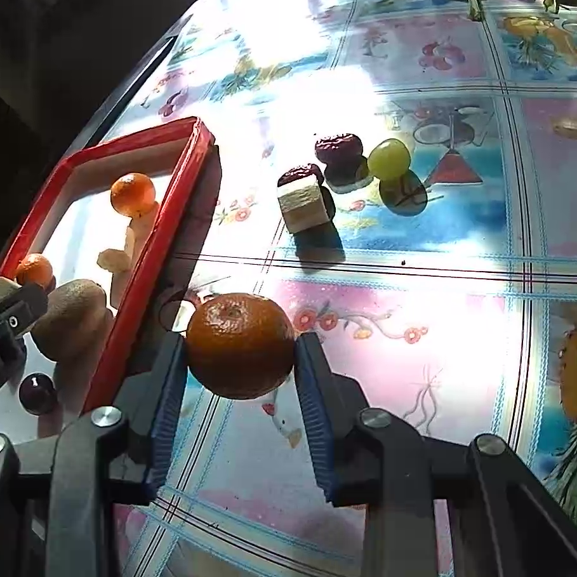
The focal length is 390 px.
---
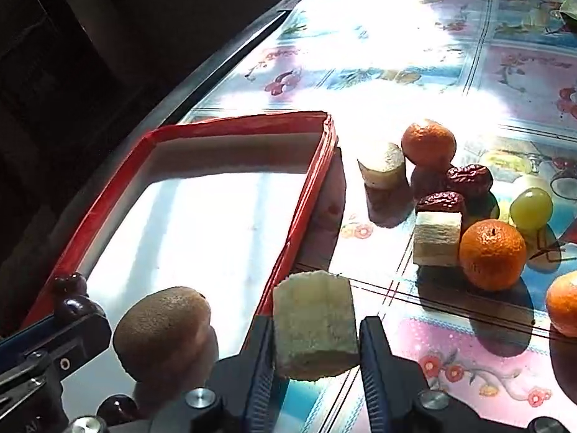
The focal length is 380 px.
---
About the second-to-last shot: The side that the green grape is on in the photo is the right.
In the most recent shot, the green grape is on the right.
